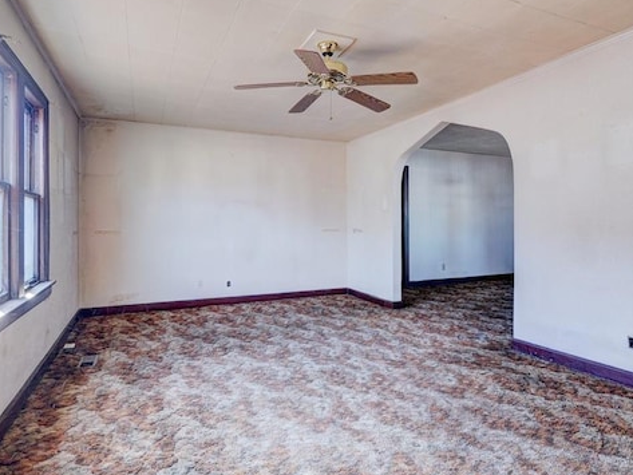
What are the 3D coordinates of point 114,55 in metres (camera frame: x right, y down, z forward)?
(-1.70, -1.53, 3.45)

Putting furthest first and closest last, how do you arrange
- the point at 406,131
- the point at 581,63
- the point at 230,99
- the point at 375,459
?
the point at 406,131
the point at 230,99
the point at 581,63
the point at 375,459

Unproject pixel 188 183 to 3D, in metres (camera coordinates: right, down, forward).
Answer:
(-1.86, -0.78, 6.01)

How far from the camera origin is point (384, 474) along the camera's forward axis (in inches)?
82.1

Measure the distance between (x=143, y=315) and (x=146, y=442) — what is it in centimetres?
346

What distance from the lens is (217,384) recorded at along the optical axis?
10.6 feet

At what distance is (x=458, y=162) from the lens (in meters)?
8.08

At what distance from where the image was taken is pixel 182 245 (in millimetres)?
6013

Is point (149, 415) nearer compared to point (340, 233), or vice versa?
point (149, 415)

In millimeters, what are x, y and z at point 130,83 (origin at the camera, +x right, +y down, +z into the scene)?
(-1868, -1552, 4134)

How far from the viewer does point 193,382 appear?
328 centimetres

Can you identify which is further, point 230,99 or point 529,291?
point 230,99

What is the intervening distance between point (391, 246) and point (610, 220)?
3.02 metres

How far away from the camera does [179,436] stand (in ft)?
8.05

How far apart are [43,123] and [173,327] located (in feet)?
8.38

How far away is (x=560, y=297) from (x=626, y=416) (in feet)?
3.82

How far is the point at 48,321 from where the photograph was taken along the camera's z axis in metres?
3.70

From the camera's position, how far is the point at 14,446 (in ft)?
7.74

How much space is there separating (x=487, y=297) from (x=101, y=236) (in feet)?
19.0

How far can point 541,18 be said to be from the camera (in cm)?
278

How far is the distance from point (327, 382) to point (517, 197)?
2533mm

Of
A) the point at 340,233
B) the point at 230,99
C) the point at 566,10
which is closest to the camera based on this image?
the point at 566,10
